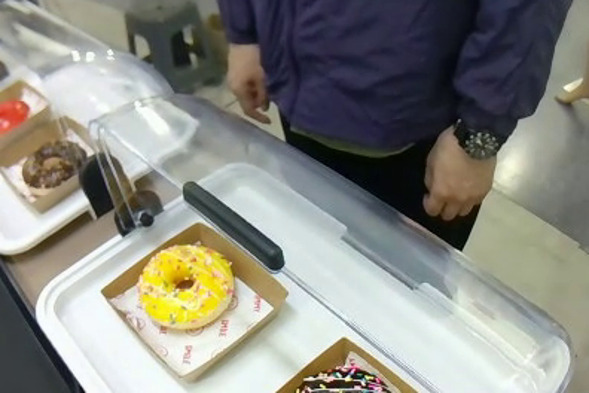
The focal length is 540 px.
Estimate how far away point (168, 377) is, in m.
0.49
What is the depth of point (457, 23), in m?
0.52
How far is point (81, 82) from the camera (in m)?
0.56
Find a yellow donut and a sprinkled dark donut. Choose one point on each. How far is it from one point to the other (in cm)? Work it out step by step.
Yellow donut: pixel (188, 285), depth ≈ 52.6 cm
Sprinkled dark donut: pixel (55, 164), depth ≈ 67.8 cm
Gap across the image ≈ 25.8 cm
Depth gap = 67.8 - 52.6 = 15.2 cm
Straight-line distance = sqrt(gap across the image^2 + depth gap^2) = sqrt(25.8^2 + 15.2^2) = 29.9 cm
